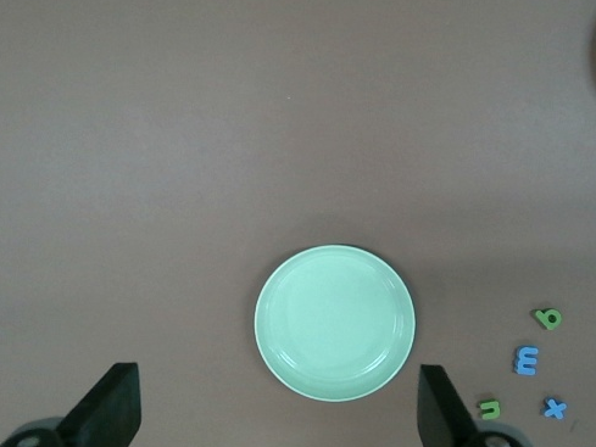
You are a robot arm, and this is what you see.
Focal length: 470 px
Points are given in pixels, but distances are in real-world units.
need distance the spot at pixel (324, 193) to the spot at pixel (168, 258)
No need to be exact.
22 cm

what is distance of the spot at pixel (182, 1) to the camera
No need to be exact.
59 cm

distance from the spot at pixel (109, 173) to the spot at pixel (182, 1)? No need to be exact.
24 cm

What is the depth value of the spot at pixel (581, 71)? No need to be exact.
58 cm

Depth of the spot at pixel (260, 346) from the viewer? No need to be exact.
61 cm

